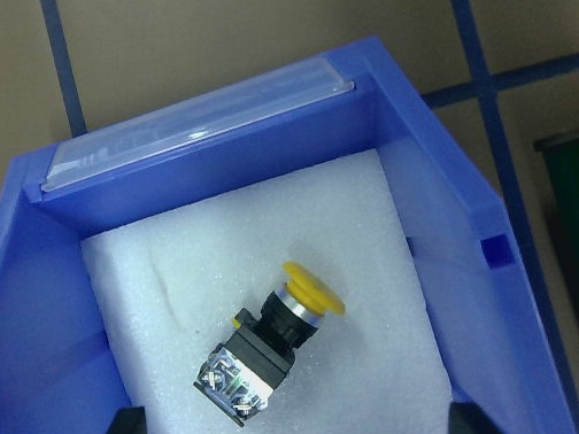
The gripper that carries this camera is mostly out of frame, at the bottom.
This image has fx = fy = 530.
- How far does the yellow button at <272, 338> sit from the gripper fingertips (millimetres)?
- Roughly 98mm.
